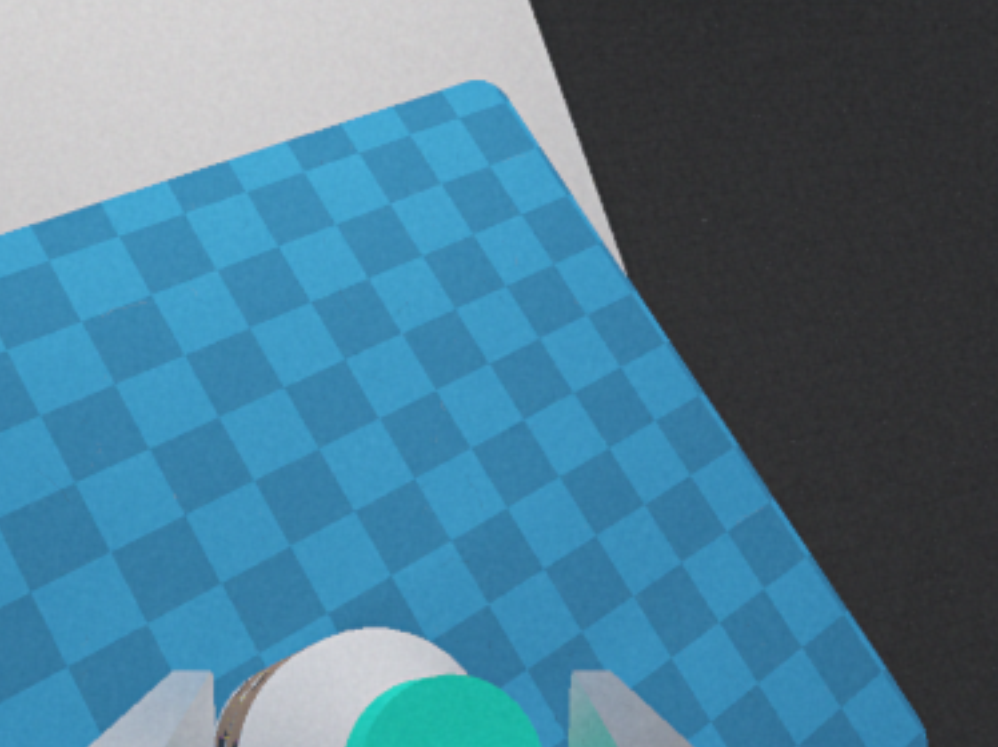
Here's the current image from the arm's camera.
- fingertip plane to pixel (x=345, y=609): 17.6 cm.
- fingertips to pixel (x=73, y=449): Left: 11.1 cm / up: 0.9 cm / forward: 17.8 cm.
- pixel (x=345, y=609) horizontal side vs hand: Left.
